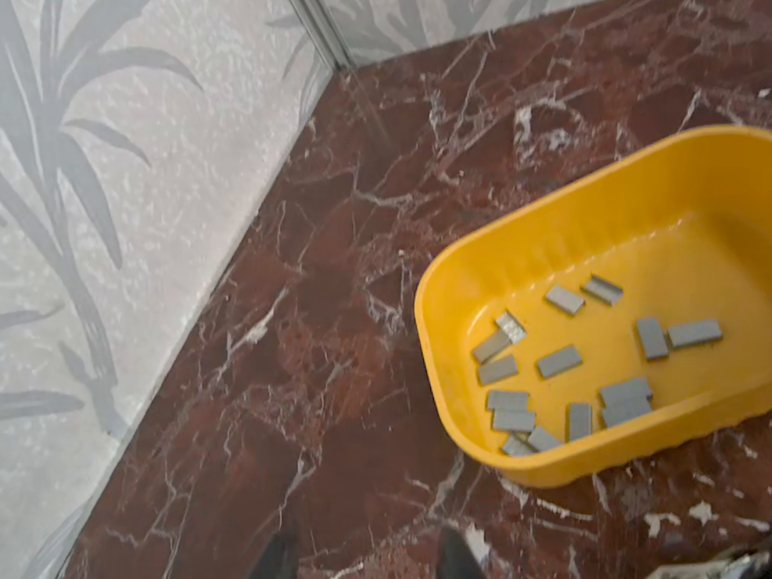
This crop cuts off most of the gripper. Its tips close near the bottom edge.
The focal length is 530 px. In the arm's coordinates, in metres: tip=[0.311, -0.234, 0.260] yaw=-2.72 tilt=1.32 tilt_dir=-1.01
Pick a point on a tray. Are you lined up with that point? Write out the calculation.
Tray: pixel (673, 157)
Spot straight below the gripper: below the picture
Error right in the picture: about 0.140 m
Error up in the picture: about 0.264 m
Picture right, in the arm's axes = (cos(yaw), sin(yaw)) = (cos(-2.72), sin(-2.72)) = (-0.912, -0.409)
Picture up, in the arm's axes = (-sin(yaw), cos(yaw)) = (0.409, -0.912)
Move = error right * picture right + error up * picture up = 0.140 * (-0.912, -0.409) + 0.264 * (0.409, -0.912) = (-0.020, -0.298) m
Goal = tip + move = (0.311, -0.234) + (-0.020, -0.298) = (0.291, -0.532) m
Distance to move = sqrt((-0.020)^2 + (-0.298)^2) = 0.299 m
Lined up (within 0.02 m)? 0.299 >= 0.02, so no
